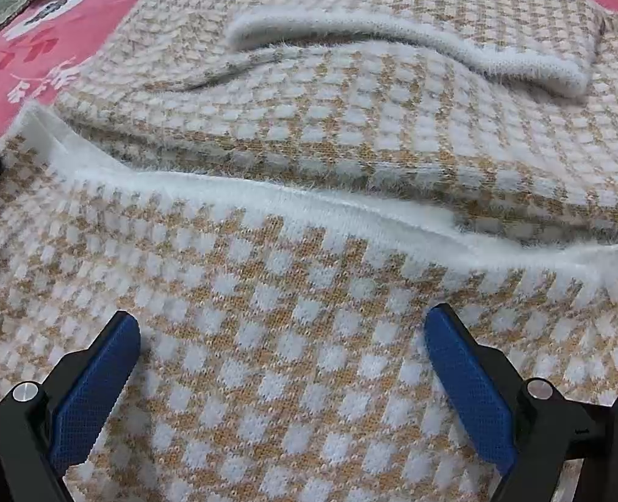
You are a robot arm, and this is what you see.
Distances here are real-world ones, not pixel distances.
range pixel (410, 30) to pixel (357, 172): 9.5 cm
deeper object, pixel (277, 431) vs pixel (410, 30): pixel (410, 30)
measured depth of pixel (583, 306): 9.7 cm
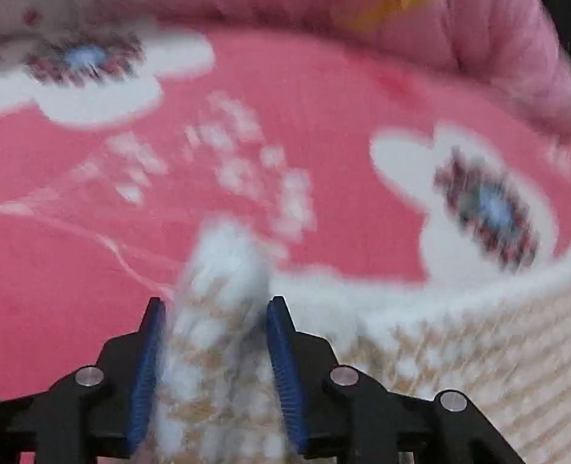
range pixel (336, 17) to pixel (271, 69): 16.6 cm
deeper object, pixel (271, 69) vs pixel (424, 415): pixel (271, 69)
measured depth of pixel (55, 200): 18.9 cm
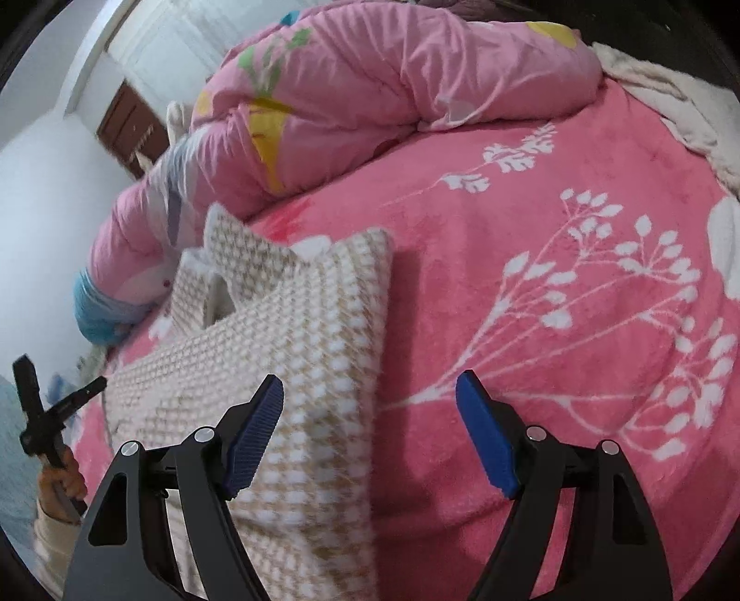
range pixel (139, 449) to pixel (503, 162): 32.2 cm
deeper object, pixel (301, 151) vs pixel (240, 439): pixel (301, 151)
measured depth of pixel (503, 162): 22.7 cm
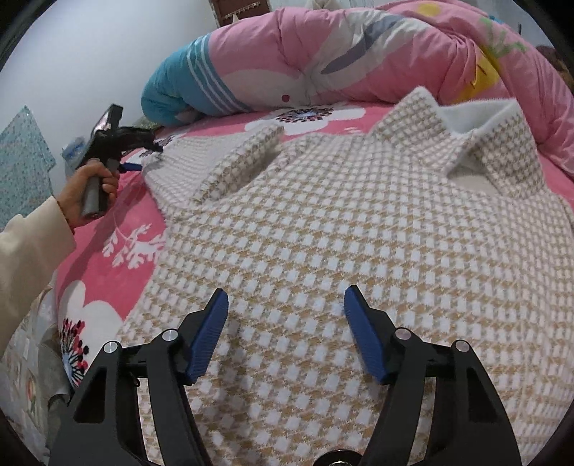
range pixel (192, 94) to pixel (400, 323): 64.1 cm
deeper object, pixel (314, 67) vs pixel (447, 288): pixel (314, 67)
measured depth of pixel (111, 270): 17.2 cm
